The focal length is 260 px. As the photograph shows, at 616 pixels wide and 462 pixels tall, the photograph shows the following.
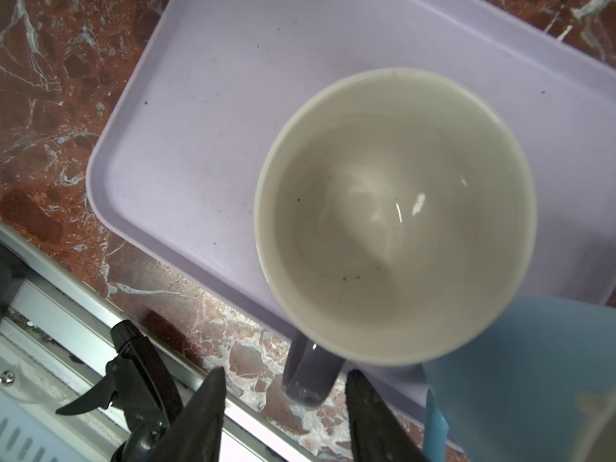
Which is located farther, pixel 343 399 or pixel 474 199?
pixel 343 399

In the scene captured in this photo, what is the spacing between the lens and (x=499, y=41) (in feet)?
0.574

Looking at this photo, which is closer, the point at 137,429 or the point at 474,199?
the point at 474,199

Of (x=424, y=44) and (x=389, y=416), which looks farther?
(x=424, y=44)

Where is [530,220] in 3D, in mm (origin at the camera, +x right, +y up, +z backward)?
(67, 3, -86)

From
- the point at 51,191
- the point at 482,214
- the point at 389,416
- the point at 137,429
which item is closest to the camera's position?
the point at 389,416

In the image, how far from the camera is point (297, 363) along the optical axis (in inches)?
3.94

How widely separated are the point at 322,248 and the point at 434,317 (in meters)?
0.079

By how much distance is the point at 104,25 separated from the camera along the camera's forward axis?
17.0cm

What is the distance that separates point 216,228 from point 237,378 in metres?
0.096

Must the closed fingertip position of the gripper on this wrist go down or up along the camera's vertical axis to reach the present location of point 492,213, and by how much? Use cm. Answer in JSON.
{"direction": "up", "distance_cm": 5.6}

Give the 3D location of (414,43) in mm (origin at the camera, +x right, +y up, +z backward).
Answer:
(67, 112, -175)

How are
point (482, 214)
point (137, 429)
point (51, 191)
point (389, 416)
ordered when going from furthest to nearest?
point (51, 191)
point (137, 429)
point (482, 214)
point (389, 416)

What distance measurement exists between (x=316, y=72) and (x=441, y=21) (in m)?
0.083

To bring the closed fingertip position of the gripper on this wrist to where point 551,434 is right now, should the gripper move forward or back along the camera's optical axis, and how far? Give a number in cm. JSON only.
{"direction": "back", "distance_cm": 1.8}

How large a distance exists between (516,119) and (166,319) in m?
0.257

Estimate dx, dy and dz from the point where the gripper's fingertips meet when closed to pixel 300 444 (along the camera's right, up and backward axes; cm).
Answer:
(0.5, -8.2, -7.9)

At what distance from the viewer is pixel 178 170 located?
0.550 feet

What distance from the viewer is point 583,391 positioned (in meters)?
0.075

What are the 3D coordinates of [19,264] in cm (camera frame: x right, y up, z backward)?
(-20.2, -2.2, -16.2)

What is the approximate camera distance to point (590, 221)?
17.8 cm

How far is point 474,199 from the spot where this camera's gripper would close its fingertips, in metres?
0.094

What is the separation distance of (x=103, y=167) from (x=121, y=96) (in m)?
0.044

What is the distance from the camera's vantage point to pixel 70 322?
16.6 cm

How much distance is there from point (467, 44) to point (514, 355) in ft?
0.563

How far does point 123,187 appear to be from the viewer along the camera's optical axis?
0.166 metres

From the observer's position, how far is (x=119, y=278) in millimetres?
169
